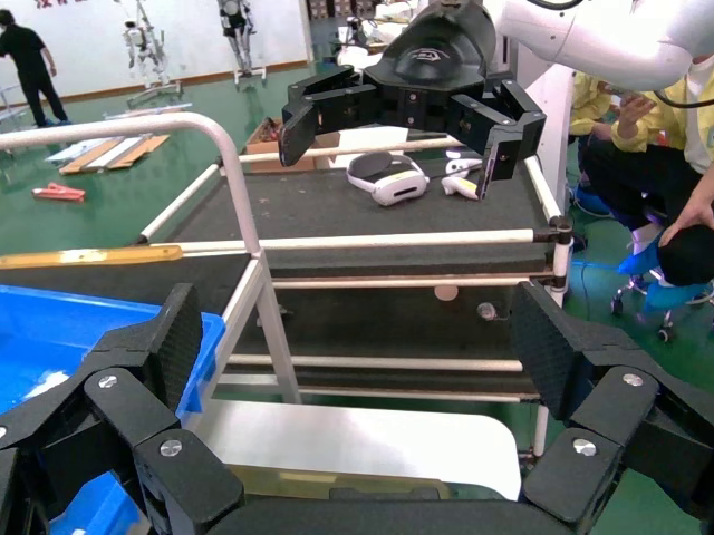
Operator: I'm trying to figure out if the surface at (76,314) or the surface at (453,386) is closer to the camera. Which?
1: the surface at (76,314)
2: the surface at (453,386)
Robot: 1
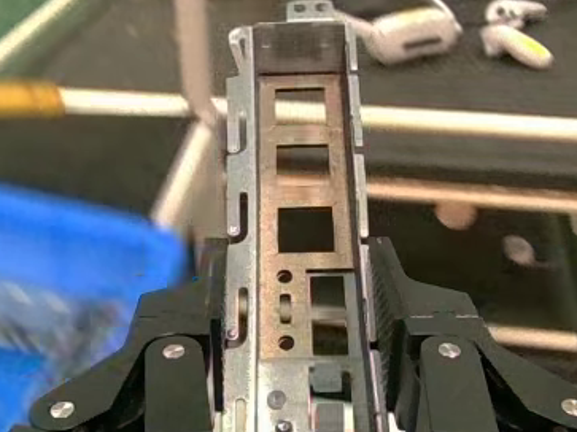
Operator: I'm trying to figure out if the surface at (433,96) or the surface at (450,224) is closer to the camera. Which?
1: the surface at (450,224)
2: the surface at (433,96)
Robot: 2
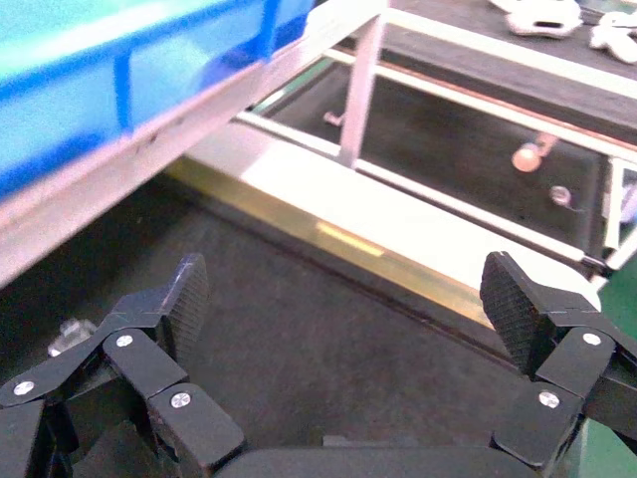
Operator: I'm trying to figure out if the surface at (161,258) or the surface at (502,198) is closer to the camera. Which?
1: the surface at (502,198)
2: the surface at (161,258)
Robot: 2
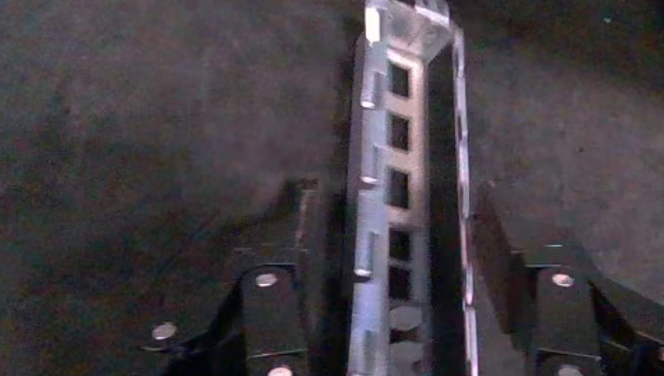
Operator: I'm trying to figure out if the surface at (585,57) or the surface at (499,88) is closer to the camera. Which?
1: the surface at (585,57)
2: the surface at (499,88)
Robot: 2
